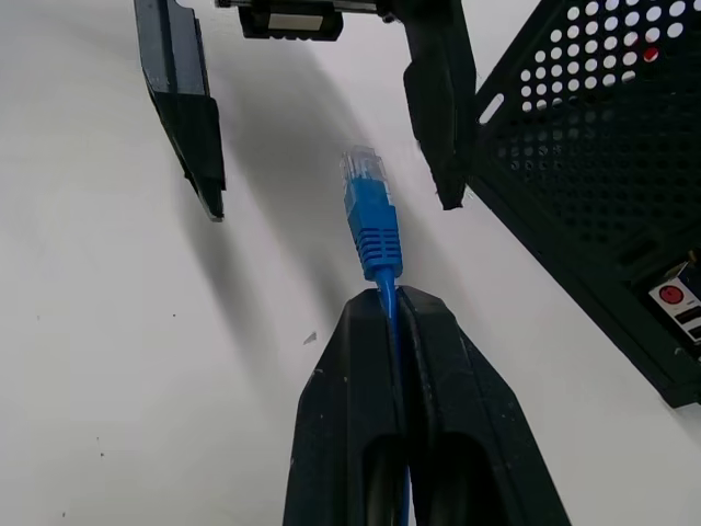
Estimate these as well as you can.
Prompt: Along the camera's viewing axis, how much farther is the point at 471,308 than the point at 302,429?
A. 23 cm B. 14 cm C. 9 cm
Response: B

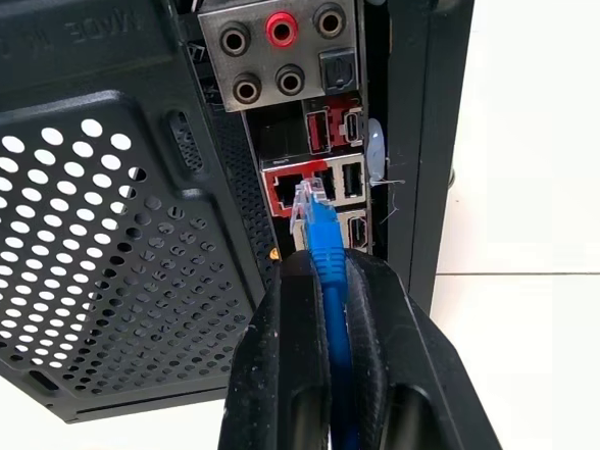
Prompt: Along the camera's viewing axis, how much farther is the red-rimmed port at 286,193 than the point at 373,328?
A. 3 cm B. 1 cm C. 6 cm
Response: C

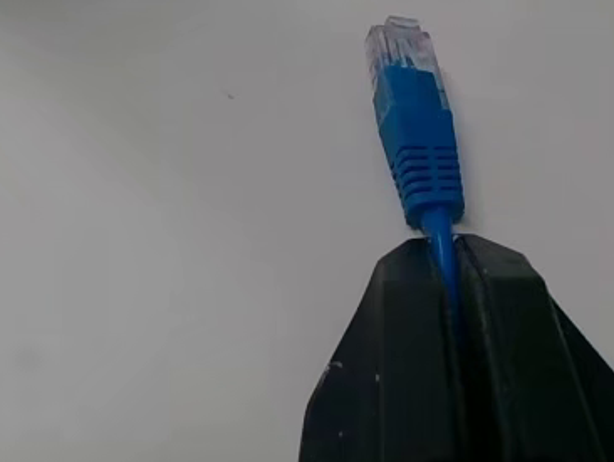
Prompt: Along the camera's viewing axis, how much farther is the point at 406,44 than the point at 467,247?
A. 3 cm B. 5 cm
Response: A

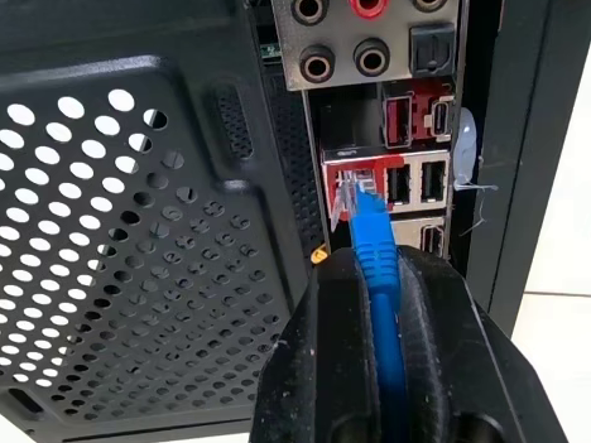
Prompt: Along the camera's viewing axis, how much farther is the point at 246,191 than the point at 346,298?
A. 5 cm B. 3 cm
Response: A

